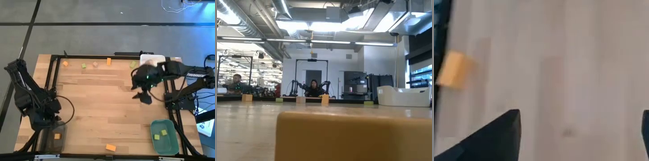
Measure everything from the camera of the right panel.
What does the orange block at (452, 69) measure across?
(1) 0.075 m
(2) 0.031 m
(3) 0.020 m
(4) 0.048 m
4
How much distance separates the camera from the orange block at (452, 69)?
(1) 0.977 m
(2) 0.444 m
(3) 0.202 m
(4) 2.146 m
2
